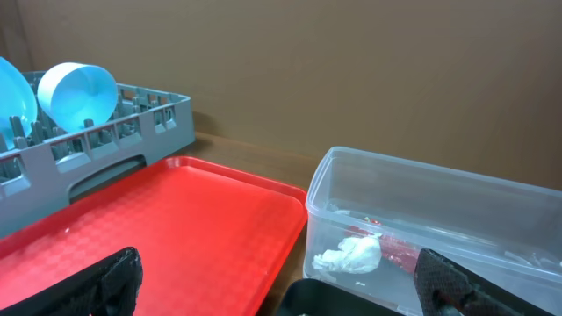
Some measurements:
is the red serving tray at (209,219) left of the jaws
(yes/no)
Yes.

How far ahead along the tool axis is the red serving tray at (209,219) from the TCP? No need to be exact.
Around 0.26 metres.

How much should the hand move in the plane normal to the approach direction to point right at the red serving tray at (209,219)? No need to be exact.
0.10 metres to the left, then 0.18 metres down.

